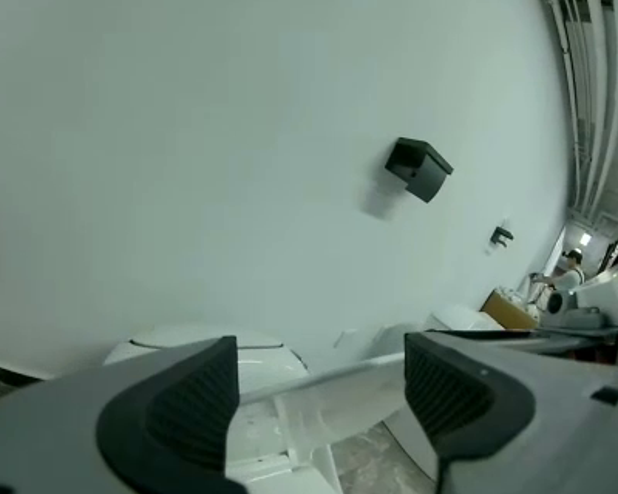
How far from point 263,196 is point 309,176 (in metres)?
0.117

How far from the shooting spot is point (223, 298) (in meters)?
0.580

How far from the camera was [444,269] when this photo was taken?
1060 millimetres

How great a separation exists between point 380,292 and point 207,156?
75.3cm

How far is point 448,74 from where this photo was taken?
54.2 centimetres

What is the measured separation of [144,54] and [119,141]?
15.7 cm

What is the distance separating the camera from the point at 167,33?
0.275 metres

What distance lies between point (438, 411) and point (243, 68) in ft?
1.683

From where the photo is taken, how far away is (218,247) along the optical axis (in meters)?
0.512

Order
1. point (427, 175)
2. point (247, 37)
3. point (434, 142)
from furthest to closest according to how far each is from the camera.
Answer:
point (434, 142) > point (427, 175) > point (247, 37)

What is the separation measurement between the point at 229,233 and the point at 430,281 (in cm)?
95.1

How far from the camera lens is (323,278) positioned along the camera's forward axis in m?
0.700

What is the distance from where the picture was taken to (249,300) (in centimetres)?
61.8

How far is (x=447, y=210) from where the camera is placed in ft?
2.770

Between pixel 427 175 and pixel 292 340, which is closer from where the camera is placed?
pixel 427 175

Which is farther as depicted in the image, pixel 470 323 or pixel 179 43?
pixel 470 323

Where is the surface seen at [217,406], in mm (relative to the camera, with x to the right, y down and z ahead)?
(-33, 56, 73)

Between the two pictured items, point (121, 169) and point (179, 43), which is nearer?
point (179, 43)

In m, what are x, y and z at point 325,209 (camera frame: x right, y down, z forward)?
(0.041, -0.096, 0.586)

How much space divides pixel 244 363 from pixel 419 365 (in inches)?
12.88

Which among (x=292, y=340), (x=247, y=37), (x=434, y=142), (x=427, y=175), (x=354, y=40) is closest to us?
(x=247, y=37)

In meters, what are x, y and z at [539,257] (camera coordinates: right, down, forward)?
(3.715, 0.247, 2.796)

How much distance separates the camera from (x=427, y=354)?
0.232 ft
